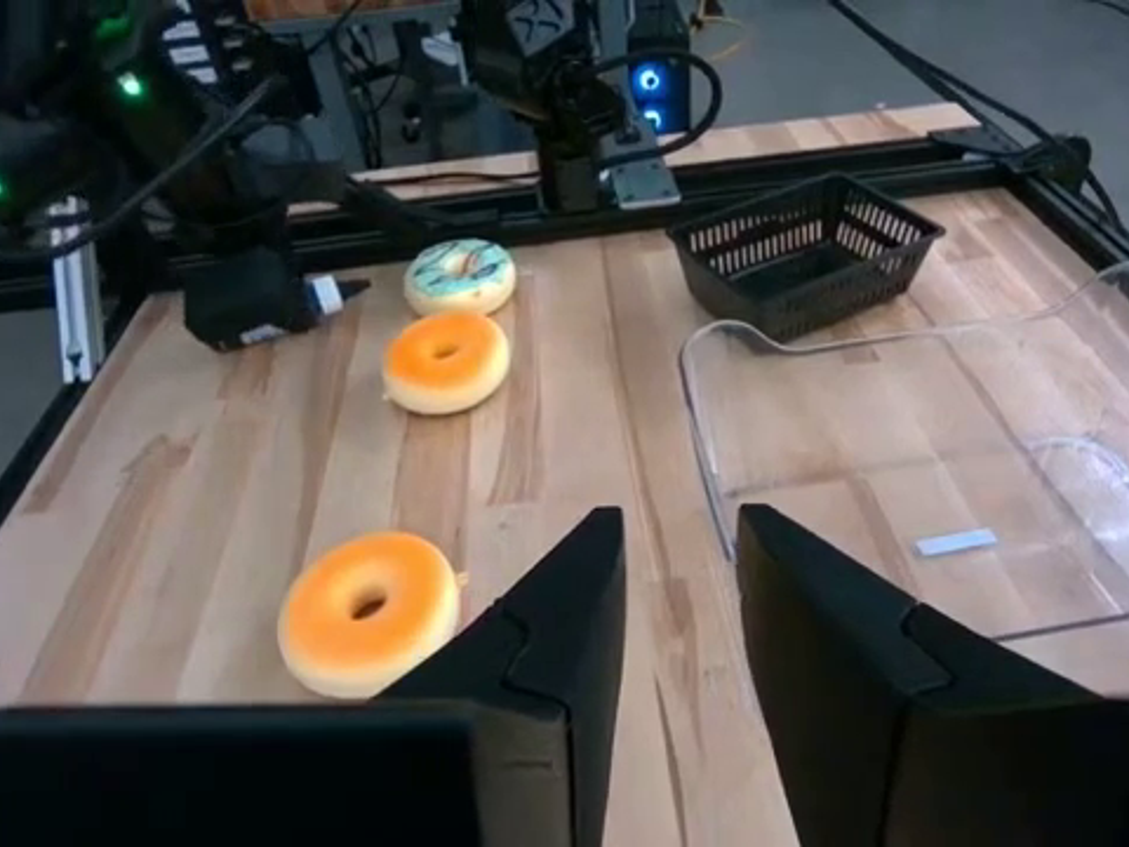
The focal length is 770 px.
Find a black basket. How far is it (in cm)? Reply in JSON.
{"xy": [807, 255], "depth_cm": 58.2}
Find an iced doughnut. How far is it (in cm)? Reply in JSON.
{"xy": [370, 615], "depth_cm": 34.6}
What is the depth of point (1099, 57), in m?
3.016
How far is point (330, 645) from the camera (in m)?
0.334
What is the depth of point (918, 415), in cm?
45.3
